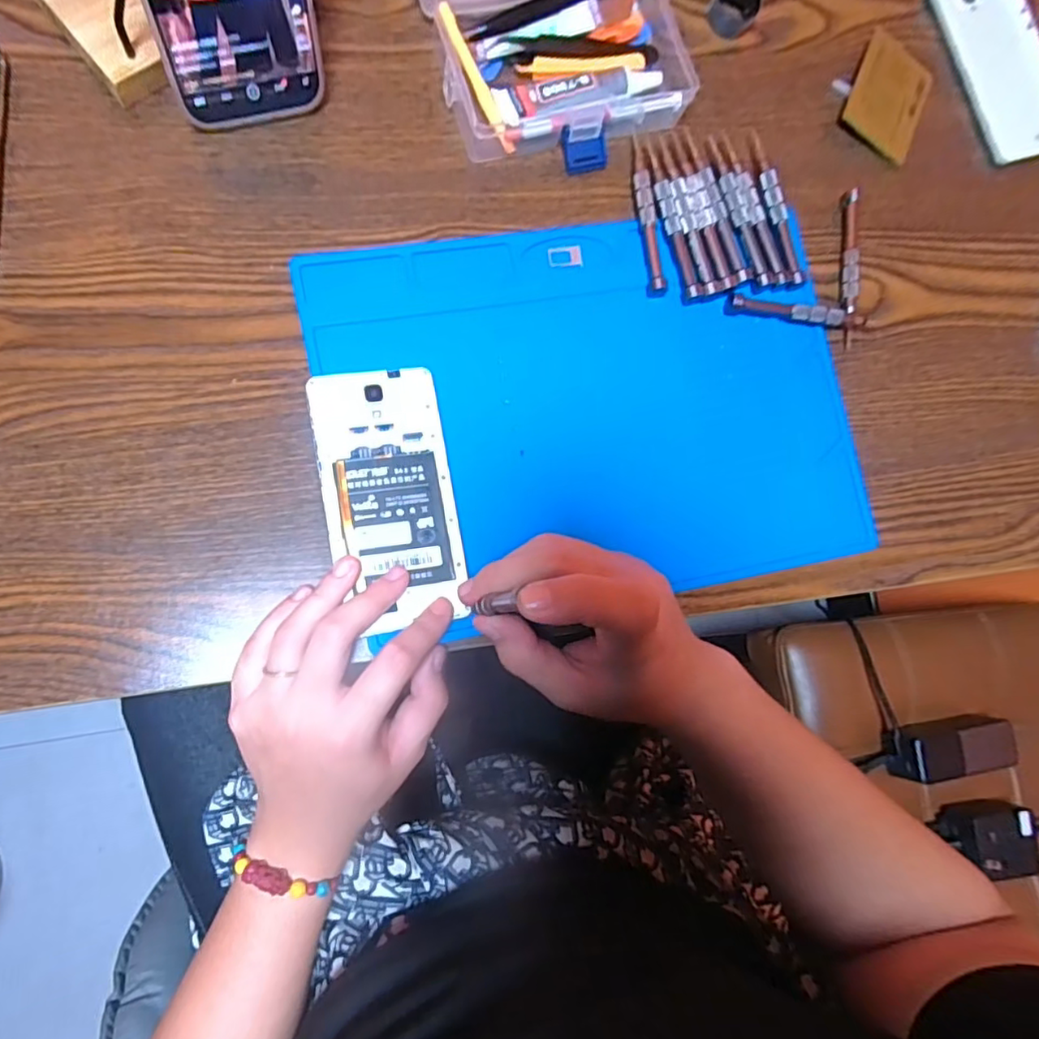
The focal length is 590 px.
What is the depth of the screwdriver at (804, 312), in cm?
37.1
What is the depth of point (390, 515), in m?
0.317
